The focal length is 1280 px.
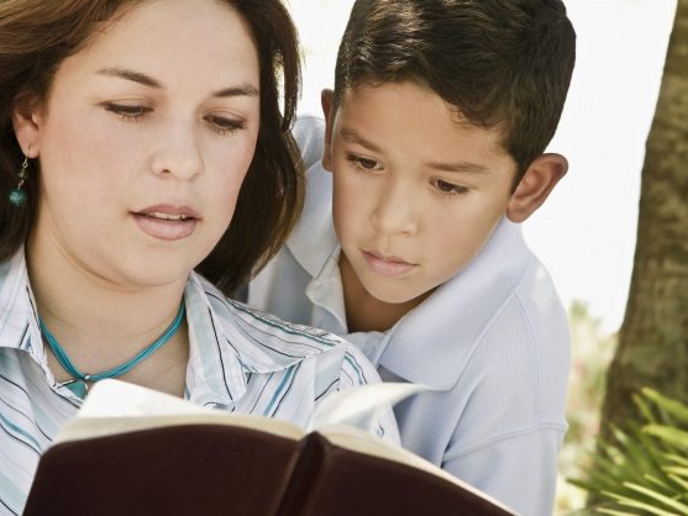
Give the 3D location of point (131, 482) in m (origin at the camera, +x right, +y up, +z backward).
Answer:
(-0.25, -0.26, -1.48)

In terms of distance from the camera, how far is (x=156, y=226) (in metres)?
2.16

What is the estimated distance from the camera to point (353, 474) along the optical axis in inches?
58.2

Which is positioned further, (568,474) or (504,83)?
(568,474)

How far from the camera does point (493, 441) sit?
273cm

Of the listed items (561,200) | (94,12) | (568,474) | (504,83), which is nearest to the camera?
(94,12)

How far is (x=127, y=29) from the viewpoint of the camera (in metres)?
2.11

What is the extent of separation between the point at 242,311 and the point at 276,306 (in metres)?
0.37

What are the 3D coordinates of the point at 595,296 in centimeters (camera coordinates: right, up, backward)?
(114, -18, -578)

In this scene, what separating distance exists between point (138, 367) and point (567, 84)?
1106 mm

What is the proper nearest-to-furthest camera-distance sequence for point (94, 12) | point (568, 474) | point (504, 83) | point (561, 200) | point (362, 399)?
point (362, 399) < point (94, 12) < point (504, 83) < point (568, 474) < point (561, 200)

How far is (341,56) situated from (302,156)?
29 cm

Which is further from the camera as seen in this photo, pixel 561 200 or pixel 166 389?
pixel 561 200

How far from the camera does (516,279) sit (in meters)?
2.83

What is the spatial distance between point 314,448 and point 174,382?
1.01 meters

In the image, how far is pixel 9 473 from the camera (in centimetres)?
213

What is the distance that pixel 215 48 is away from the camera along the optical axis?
2.17 metres

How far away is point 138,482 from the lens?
149cm

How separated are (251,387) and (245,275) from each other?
0.40 metres

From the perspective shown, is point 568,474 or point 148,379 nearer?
point 148,379

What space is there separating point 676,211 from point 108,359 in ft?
5.75

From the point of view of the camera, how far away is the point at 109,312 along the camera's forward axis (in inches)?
91.7

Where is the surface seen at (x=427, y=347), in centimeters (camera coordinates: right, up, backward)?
(18, -19, -275)
